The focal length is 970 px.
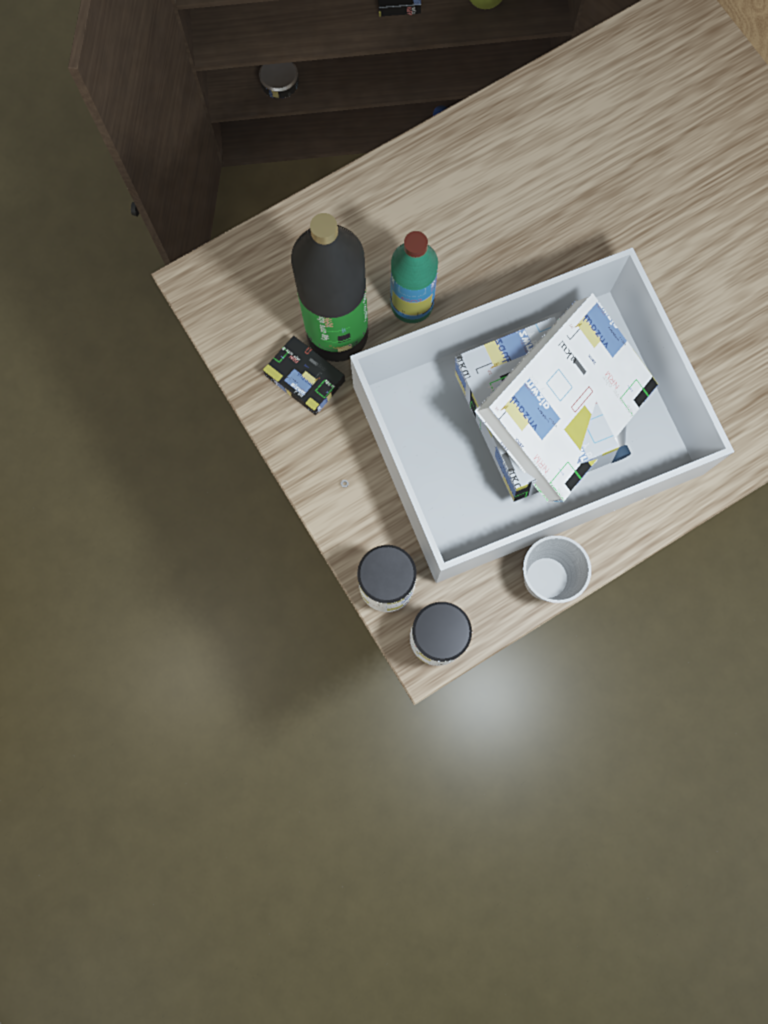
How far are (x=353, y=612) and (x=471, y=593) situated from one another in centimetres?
83.0

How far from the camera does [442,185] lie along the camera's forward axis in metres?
1.43

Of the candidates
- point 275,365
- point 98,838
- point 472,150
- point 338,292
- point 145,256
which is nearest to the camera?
point 338,292

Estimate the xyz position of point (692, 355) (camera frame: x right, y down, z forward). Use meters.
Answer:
(0.437, -0.221, 1.373)

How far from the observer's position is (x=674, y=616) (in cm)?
210.4

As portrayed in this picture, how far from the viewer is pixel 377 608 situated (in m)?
1.27

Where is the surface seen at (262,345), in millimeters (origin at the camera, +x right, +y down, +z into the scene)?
(-173, -236, 1378)

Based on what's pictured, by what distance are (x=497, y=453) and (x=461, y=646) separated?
256mm

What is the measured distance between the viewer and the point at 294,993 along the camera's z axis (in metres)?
1.95

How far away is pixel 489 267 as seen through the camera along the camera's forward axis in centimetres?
140.1

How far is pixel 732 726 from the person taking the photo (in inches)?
80.98

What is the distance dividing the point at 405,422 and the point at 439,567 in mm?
252

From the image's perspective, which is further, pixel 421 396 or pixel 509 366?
pixel 421 396

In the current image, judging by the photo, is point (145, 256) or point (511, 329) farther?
point (145, 256)

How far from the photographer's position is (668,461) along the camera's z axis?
1339 millimetres

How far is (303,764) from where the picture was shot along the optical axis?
2.04 meters

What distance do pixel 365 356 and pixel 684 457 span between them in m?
0.47
